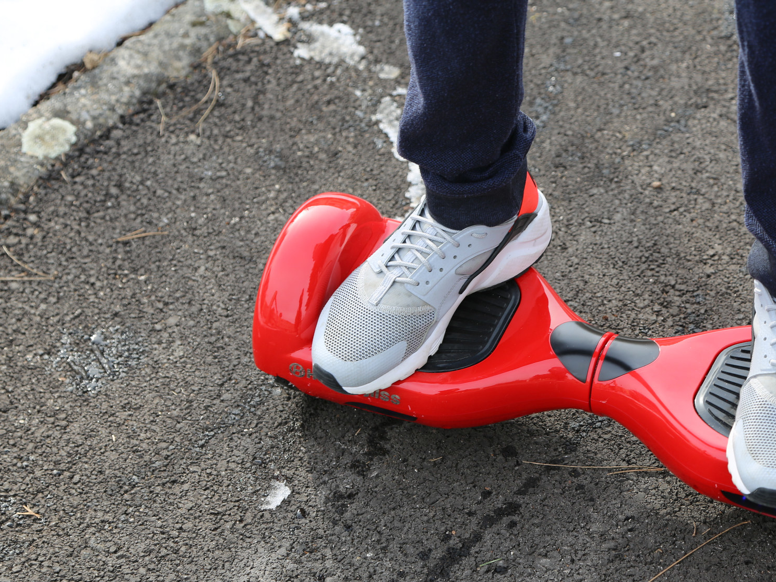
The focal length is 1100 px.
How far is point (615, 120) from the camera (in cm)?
117.5
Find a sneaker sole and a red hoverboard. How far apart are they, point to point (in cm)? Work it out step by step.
Sneaker sole: at (482, 281), depth: about 92.3 cm
Red hoverboard: at (624, 381), depth: about 86.9 cm
Difference across the image: about 13.9 cm
Depth difference = 92.3 - 86.9 = 5.4 cm
Total distance = sqrt(difference across the image^2 + depth difference^2) = sqrt(13.9^2 + 5.4^2) = 14.9 cm
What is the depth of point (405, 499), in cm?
89.9
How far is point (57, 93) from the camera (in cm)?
122.1
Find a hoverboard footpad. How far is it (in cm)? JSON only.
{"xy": [735, 376], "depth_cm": 85.3}
